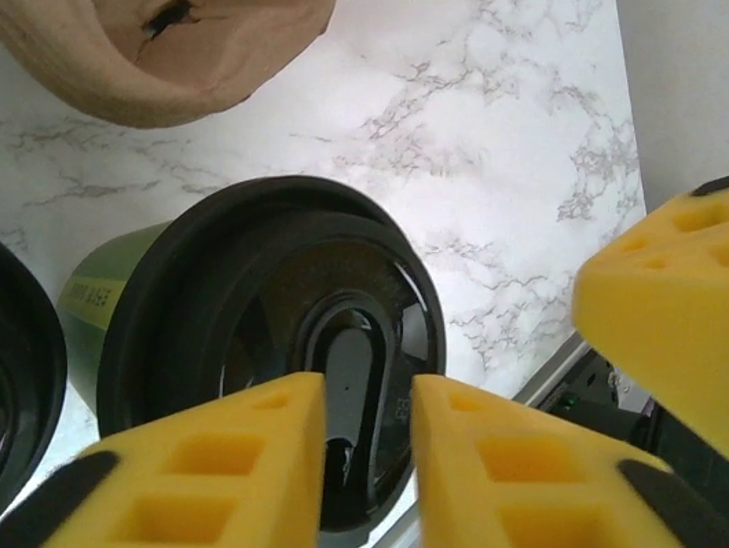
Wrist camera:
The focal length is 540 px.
If the gripper must avoid moving toward the cardboard carrier at (151,14), should it shift left or right in the camera image? right
Is the gripper's left side, from the camera's view, the side facing the cardboard carrier at (151,14)? yes
